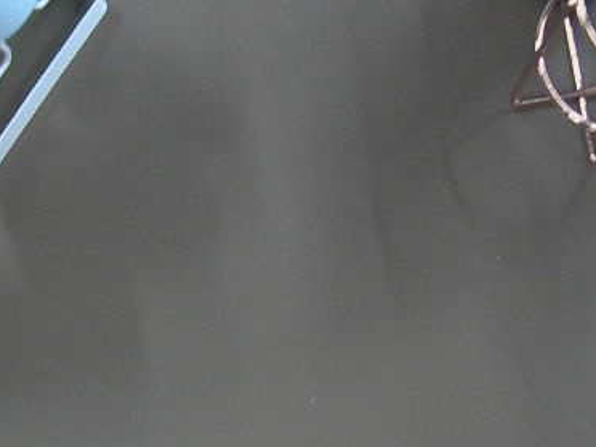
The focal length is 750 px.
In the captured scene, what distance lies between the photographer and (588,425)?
339mm

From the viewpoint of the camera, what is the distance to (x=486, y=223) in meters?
0.361

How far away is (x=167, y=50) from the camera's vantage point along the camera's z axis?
0.389m

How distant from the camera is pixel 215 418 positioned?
350 millimetres

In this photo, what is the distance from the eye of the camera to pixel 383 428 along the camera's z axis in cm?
34.4

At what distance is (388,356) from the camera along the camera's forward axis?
35.1cm

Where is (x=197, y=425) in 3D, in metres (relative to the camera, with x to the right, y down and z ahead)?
(-0.048, 0.096, 0.350)

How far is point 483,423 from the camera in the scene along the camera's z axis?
0.342 metres

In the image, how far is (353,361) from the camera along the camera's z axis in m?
0.351

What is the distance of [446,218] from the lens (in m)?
0.363
